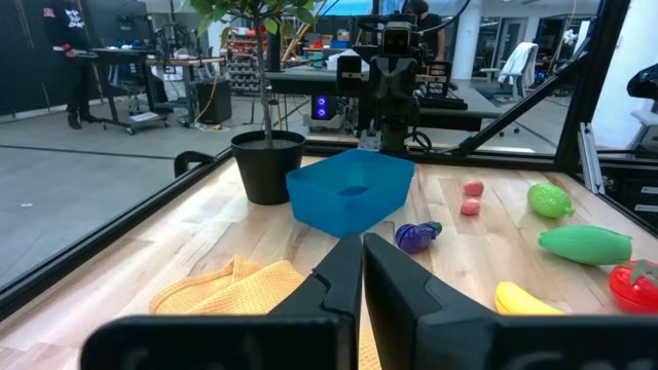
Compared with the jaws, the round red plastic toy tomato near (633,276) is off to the right.
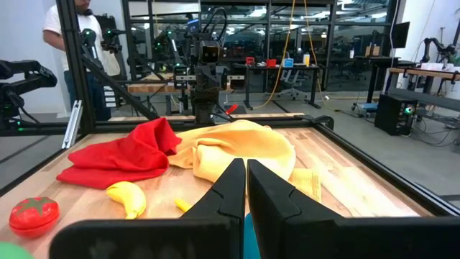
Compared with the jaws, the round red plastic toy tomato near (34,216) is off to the left.
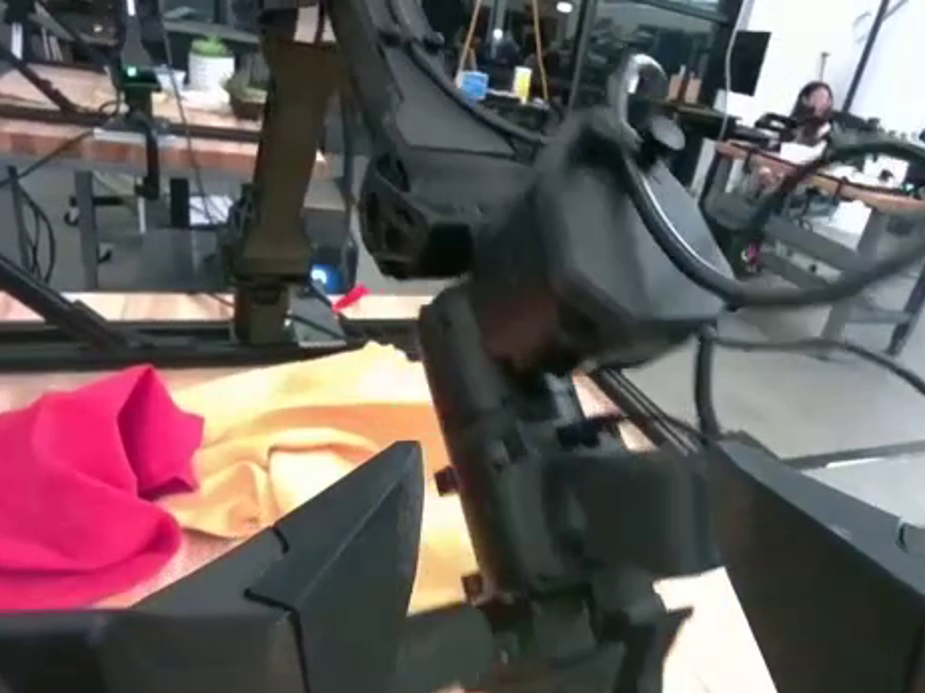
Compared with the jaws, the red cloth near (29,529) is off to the left.
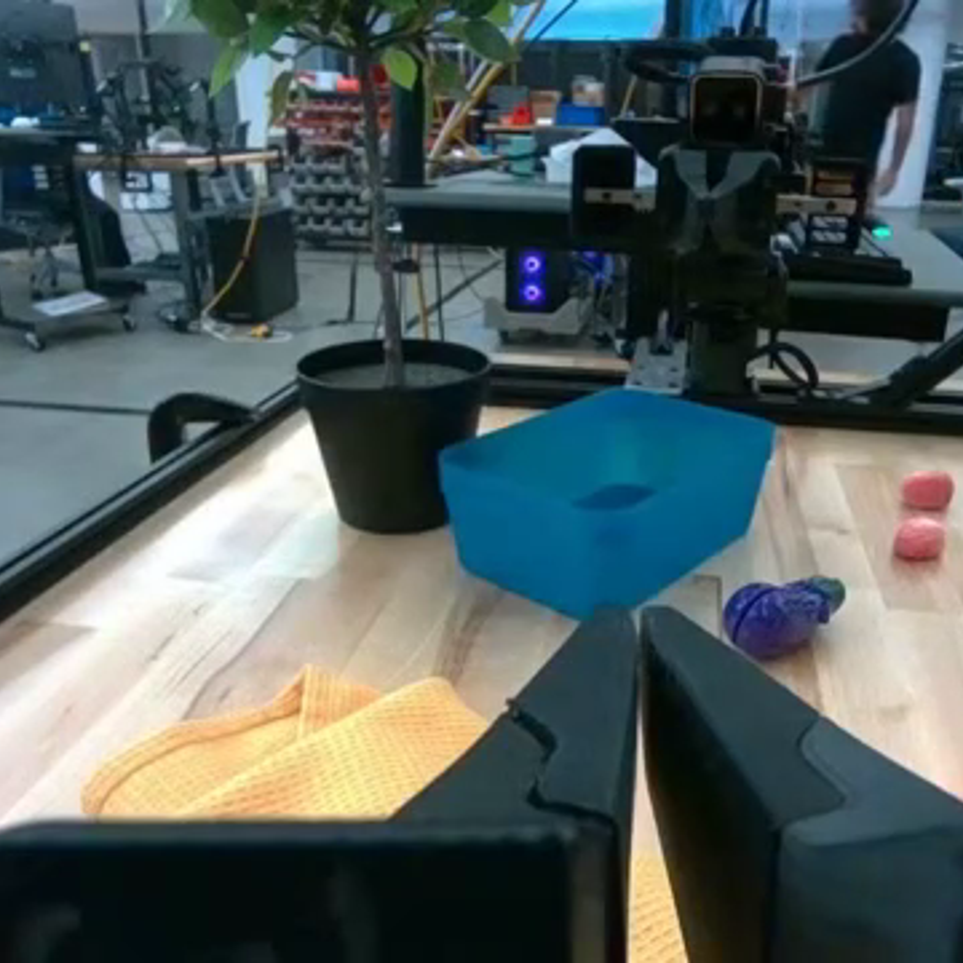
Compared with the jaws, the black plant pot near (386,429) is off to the left.
